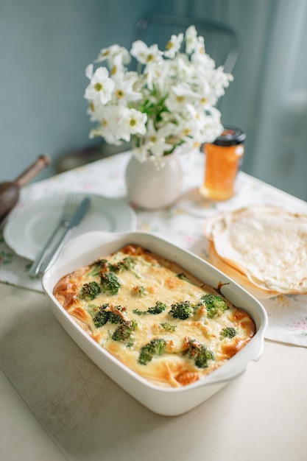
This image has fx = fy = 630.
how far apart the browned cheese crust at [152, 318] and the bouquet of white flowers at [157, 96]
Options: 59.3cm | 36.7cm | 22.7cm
36.7cm
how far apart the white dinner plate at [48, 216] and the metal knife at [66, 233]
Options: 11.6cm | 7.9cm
7.9cm
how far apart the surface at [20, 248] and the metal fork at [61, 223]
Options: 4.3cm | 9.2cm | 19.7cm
9.2cm
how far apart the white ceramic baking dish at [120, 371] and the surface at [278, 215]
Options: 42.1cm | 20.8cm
42.1cm
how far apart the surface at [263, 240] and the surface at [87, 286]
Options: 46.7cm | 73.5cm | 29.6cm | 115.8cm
29.6cm
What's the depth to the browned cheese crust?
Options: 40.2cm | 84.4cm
84.4cm
